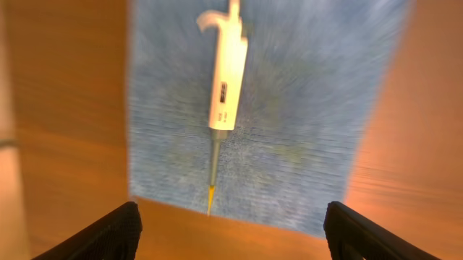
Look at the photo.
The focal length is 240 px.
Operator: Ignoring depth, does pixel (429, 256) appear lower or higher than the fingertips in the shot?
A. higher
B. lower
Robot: B. lower
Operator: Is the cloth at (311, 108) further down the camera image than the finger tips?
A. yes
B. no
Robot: B. no
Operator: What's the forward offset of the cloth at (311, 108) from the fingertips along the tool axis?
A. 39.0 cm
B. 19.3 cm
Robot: B. 19.3 cm
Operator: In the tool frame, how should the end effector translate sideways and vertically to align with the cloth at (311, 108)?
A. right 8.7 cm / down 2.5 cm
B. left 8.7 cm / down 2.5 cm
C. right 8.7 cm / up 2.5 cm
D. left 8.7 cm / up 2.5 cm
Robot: A. right 8.7 cm / down 2.5 cm
